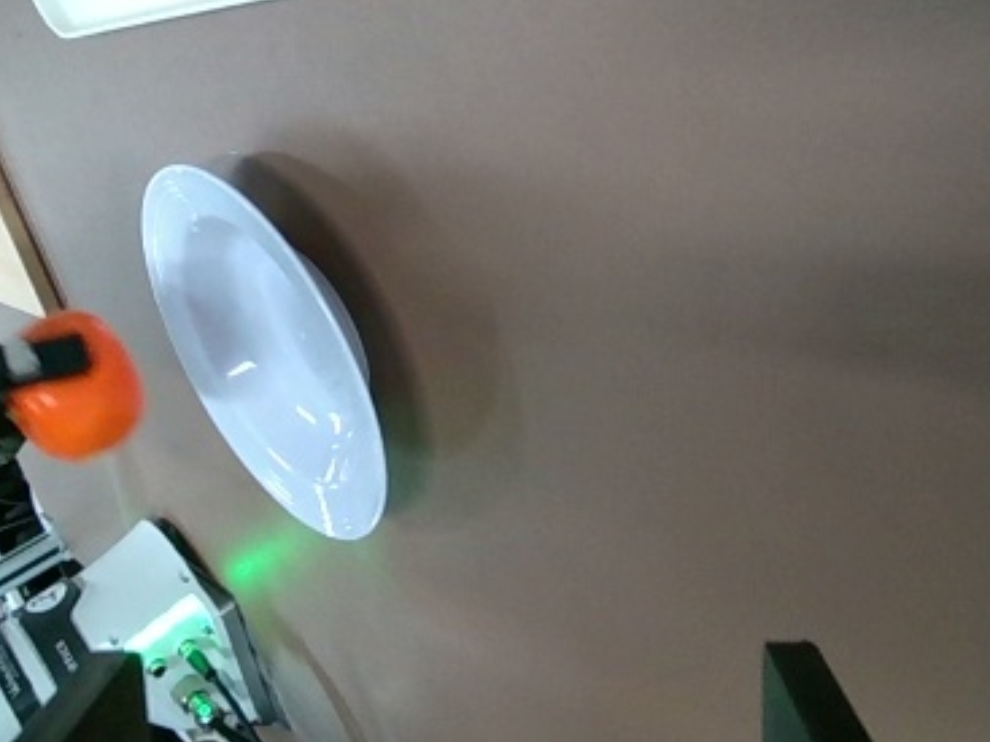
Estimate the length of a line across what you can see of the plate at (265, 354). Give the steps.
Actual size ≈ 21.5 cm
Opposite edges: (166, 168), (373, 531)
Size in pixels = √((373 - 166)² + (531 - 168)²) = 418 px
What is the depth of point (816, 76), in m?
0.274
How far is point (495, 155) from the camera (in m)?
0.388
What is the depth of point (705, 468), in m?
0.375
